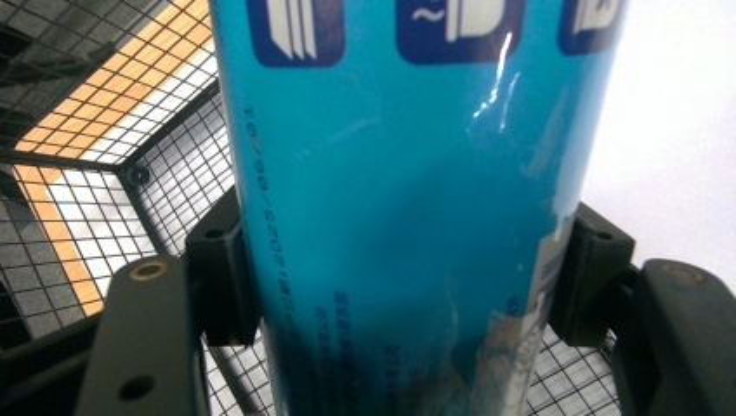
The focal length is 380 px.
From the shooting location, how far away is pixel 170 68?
25.7 centimetres

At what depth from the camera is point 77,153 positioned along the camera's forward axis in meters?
0.26

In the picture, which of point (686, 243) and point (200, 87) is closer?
point (686, 243)

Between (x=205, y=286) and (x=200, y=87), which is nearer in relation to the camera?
(x=205, y=286)

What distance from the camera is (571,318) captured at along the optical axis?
3.21 inches

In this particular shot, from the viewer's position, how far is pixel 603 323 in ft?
0.26

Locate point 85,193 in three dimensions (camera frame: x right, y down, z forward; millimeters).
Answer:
(-204, -10, 271)

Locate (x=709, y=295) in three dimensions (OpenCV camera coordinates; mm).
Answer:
(59, 15, 64)

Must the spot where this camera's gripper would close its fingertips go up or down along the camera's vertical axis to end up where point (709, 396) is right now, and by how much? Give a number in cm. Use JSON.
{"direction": "down", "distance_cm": 1.7}

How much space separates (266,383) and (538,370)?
16.8 cm

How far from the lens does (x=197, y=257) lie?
0.08 meters

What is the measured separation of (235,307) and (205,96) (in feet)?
0.77

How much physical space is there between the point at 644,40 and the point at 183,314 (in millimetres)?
244

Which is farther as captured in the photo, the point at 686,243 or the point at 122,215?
the point at 122,215

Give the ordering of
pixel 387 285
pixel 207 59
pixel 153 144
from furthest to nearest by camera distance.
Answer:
pixel 153 144 → pixel 207 59 → pixel 387 285

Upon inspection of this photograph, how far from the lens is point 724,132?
0.616 feet

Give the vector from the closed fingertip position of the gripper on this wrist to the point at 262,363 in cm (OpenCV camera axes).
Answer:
(-7.9, 9.6, 13.4)

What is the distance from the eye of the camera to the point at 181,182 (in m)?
0.28

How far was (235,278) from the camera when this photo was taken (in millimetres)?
77

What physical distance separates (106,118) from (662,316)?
0.32 m

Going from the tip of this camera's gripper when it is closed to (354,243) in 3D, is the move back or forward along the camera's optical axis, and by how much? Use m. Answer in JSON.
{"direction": "back", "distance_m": 0.052}

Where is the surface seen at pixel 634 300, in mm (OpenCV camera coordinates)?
(51, 18, 70)

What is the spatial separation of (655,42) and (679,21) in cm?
1.4

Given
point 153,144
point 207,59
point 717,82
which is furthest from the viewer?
point 153,144

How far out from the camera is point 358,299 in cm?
6.4

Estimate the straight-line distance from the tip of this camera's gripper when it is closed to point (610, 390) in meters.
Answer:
0.18

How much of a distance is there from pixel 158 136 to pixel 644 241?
0.32 m
